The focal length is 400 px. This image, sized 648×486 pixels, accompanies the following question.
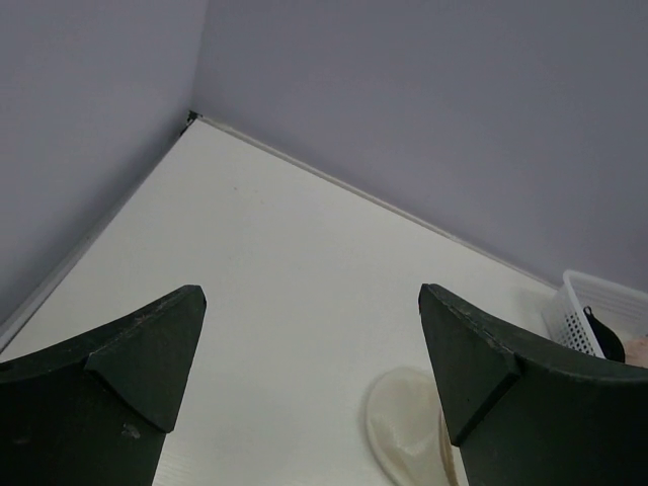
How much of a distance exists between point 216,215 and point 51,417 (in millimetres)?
588

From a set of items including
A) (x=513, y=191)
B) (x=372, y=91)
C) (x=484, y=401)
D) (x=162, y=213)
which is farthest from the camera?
(x=513, y=191)

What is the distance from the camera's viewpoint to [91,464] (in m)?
0.080

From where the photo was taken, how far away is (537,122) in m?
0.659

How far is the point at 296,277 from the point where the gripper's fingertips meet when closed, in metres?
0.477

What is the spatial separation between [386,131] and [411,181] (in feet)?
0.408

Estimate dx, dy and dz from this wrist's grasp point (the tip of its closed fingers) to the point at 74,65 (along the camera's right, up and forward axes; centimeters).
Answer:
(-24.5, 19.9, 24.0)

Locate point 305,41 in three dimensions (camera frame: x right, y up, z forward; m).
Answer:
(-0.035, 0.340, 0.644)

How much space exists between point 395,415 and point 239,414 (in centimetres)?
21.6

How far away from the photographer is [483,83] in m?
0.633

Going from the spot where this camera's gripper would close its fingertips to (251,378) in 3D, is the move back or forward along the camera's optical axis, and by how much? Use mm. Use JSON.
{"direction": "forward", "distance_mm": 352}

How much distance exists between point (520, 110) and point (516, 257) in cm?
36.1

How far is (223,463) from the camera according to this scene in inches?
17.09

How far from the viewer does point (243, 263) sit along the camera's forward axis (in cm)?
60.1

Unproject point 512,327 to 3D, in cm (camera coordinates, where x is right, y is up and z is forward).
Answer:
(4.7, -2.0, 9.9)

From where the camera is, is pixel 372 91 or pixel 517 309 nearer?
pixel 372 91

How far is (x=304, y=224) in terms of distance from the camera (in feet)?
2.301

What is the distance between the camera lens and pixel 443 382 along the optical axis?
0.408ft

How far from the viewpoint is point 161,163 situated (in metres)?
0.654

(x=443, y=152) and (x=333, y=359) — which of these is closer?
(x=333, y=359)

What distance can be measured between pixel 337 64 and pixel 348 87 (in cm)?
4.4

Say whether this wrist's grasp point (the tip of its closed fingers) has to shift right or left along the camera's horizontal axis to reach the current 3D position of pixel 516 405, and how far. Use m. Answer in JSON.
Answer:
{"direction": "right", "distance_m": 0.043}

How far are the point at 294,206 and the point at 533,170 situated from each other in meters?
0.445

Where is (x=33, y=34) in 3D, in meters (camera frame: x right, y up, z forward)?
(-0.243, 0.177, 0.326)

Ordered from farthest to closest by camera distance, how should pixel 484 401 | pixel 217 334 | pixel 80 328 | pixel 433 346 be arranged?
1. pixel 217 334
2. pixel 80 328
3. pixel 433 346
4. pixel 484 401

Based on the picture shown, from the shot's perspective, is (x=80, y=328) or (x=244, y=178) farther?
(x=244, y=178)

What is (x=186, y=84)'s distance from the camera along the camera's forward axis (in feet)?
2.326
